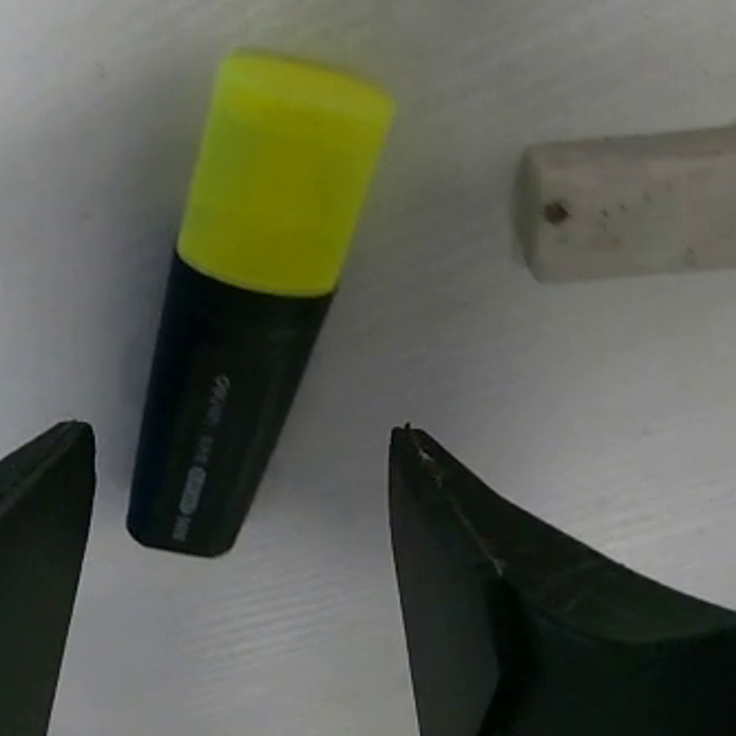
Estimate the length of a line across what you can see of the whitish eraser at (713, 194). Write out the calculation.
Real size ≈ 2.2 cm
Opposite edges: (707, 129), (720, 267)
Size in pixels = √((720 − 707)² + (267 − 129)²) = 139 px
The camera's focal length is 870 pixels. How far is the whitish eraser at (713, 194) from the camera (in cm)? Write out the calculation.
Distance from the camera = focal length × real size / size in pixels = 870 × 2.2 / 139 = 13.8 cm
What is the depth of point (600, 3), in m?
0.125
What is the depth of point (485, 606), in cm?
8.1
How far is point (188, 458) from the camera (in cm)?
16.4
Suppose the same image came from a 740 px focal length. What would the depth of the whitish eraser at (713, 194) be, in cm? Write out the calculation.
Distance from the camera = focal length × real size / size in pixels = 740 × 2.2 / 139 = 11.7 cm
